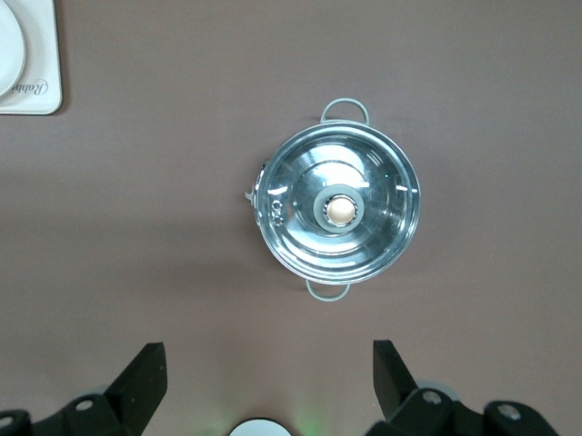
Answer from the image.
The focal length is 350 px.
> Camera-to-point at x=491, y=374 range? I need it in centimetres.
68.7 centimetres
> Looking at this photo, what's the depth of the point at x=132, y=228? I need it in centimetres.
66.6 centimetres
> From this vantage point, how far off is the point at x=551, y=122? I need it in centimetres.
61.0 centimetres
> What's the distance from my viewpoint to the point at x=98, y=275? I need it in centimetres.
68.3 centimetres
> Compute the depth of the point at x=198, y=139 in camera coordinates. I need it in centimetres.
63.6 centimetres
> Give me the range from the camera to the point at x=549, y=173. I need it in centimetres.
62.4 centimetres
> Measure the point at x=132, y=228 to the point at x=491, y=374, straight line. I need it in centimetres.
75.5 centimetres
